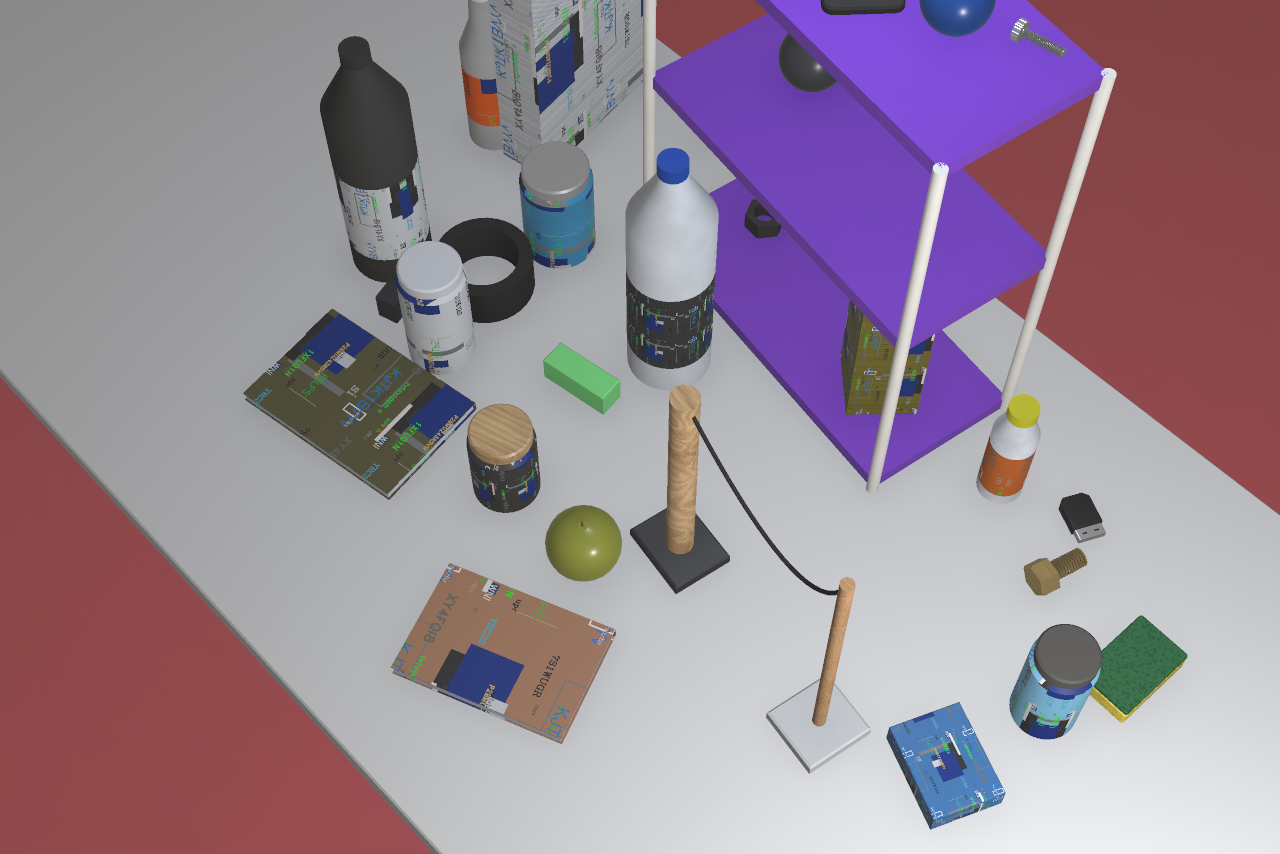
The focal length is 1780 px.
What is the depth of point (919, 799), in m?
1.601
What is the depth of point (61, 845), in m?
2.359
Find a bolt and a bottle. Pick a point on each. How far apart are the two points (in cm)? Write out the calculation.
Bolt: at (1035, 38), depth ≈ 143.2 cm
Bottle: at (670, 275), depth ≈ 168.5 cm
Difference in the image plane ≈ 33.5 cm
Depth difference = 168.5 - 143.2 = 25.3 cm
Total distance = sqrt(difference in the image plane^2 + depth difference^2) = sqrt(33.5^2 + 25.3^2) = 42.0 cm
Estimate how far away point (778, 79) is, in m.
1.745
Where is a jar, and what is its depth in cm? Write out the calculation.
Location: (503, 458)
Edges: (469, 461), (537, 455)
Size in pixels = sqrt((537 - 469)^2 + (461 - 455)^2) = 68 px
True size ≈ 6.6 cm
Distance from the camera = focal length * true size / size in pixels = 1780 * 6.6 / 68 = 172.8 cm
